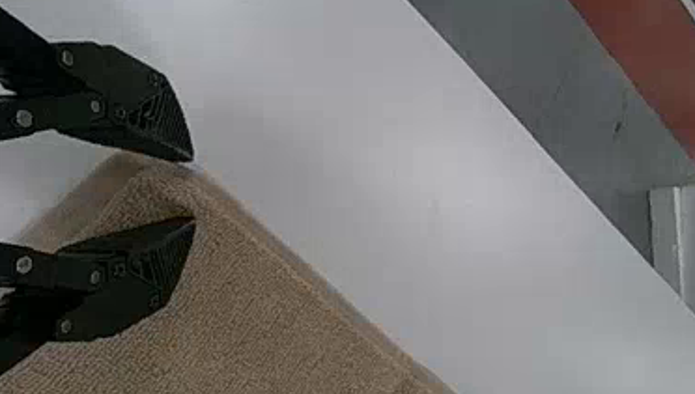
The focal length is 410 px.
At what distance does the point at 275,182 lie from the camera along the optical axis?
230 mm

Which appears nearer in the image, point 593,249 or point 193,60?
point 193,60

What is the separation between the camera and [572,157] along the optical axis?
1.70m

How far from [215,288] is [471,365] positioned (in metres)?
0.18

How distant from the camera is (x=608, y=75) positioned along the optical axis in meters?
1.92

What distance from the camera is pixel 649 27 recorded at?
2175 mm

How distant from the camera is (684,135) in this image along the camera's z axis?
7.209ft

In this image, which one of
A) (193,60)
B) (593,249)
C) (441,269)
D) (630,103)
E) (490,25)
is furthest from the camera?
(630,103)

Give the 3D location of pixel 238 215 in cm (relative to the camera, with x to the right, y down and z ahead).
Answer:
(-6.0, 1.0, 21.8)

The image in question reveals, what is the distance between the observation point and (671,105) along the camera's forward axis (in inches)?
85.48

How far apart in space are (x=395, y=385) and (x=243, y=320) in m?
0.11

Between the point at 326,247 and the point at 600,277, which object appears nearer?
the point at 326,247

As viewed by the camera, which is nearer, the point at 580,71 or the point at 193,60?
the point at 193,60

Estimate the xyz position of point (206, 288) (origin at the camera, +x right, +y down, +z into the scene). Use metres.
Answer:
(-0.073, 0.047, 0.207)

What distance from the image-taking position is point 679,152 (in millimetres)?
2134

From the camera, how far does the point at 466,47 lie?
1.50 m

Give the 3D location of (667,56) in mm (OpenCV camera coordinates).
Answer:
(1732, -760, 2230)

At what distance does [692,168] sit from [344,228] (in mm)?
2643

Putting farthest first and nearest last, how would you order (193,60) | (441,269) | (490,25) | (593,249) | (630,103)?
(630,103), (490,25), (593,249), (441,269), (193,60)

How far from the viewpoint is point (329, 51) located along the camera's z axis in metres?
0.25

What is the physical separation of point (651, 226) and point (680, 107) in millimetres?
811

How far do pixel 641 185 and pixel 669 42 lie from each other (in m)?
0.96

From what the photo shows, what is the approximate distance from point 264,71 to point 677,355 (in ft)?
1.45
